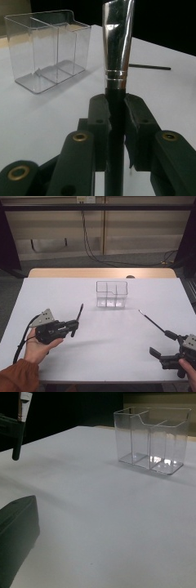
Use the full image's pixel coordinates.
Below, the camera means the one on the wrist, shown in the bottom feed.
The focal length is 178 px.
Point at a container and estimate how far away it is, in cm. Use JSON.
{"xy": [151, 439], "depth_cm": 30.5}
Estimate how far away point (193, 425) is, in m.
1.438
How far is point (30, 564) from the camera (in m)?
0.195
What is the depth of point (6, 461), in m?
0.466
